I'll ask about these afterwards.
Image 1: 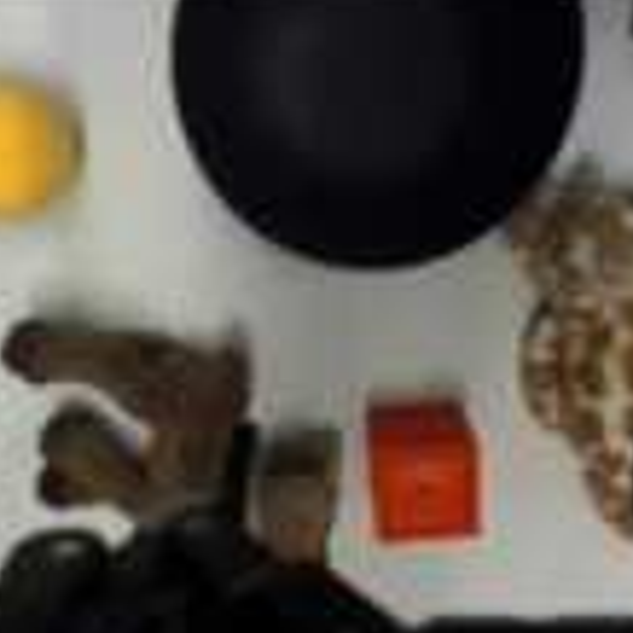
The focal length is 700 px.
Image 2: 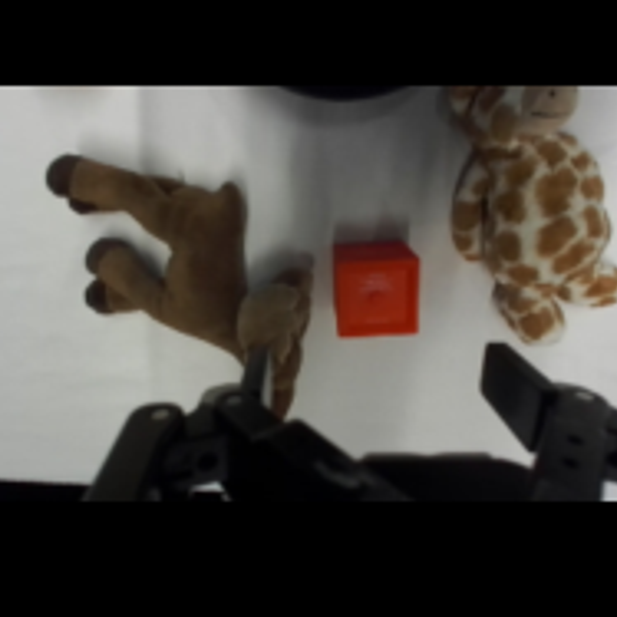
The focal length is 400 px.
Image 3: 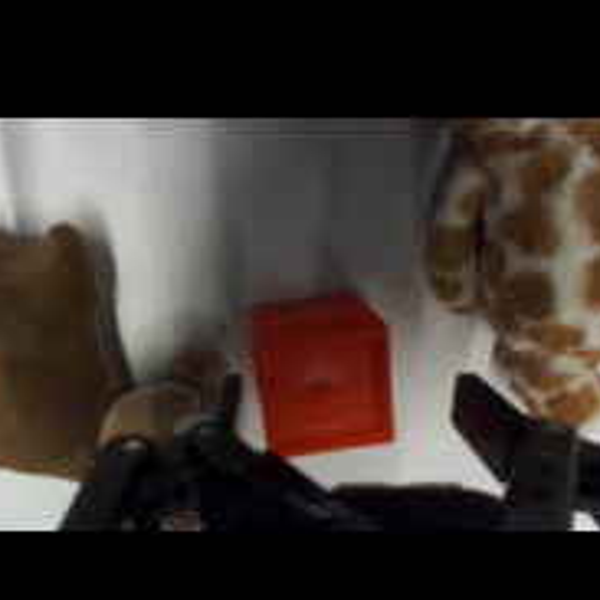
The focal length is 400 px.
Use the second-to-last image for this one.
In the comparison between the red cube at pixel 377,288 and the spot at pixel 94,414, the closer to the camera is the red cube at pixel 377,288.
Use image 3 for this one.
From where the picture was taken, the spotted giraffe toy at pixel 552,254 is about 6.2 in away.
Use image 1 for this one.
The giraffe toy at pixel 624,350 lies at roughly 13.7 in from the camera.
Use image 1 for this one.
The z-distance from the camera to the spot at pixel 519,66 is 13.3 in.
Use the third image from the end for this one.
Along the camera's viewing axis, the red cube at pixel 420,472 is 14.6 in out.
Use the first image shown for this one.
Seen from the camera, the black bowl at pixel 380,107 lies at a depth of 14.5 in.
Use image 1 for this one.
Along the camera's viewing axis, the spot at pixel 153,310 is 15.8 in out.
